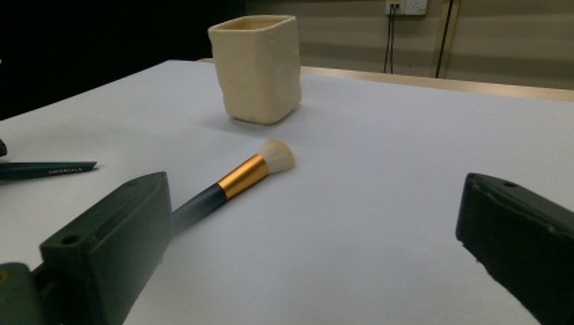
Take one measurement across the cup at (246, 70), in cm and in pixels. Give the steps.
Actual size ≈ 9.8 cm
Edges: (216, 74), (300, 65)
Size in pixels = √((300 − 216)² + (74 − 65)²) = 84 px
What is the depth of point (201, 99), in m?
0.45
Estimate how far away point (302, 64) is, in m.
1.69
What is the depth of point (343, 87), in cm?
43.7
